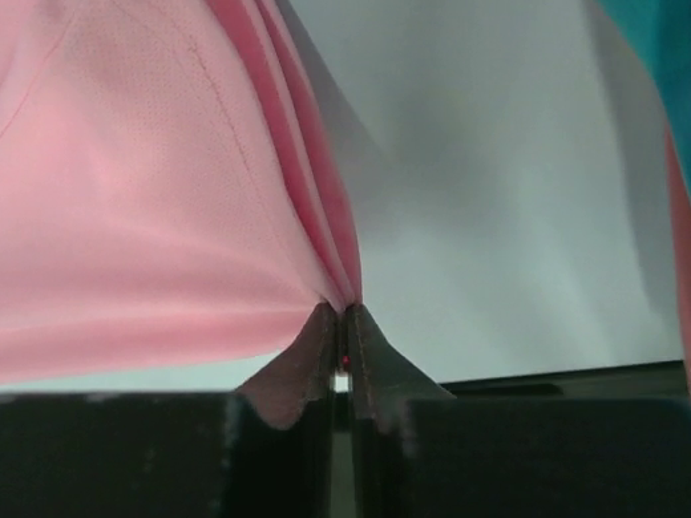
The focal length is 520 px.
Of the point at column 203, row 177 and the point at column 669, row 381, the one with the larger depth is the point at column 669, row 381.
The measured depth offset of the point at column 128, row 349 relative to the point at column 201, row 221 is 34 mm.
